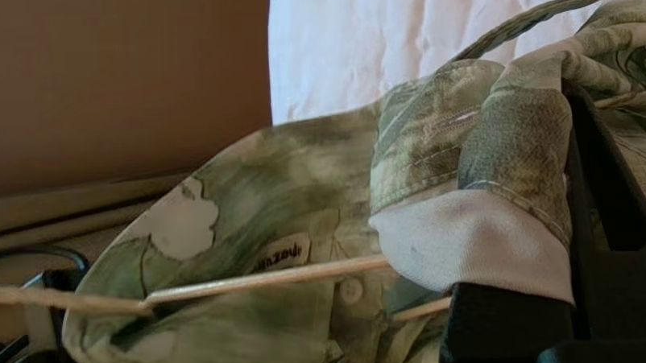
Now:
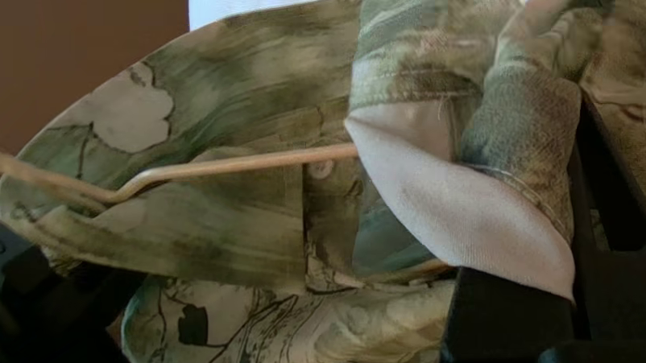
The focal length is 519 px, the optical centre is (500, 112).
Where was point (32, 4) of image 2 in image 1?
[150, 3]
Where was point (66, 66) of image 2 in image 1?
[173, 57]
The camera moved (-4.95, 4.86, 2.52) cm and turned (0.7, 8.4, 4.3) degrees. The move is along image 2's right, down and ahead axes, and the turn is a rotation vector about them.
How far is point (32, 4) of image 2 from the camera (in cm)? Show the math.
Match in image 1: (150, 3)
Lens distortion: too large to triangulate
Depth ≈ 108.6 cm
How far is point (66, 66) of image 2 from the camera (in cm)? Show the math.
Match in image 1: (173, 57)
Lens distortion: too large to triangulate
Depth ≈ 115.9 cm
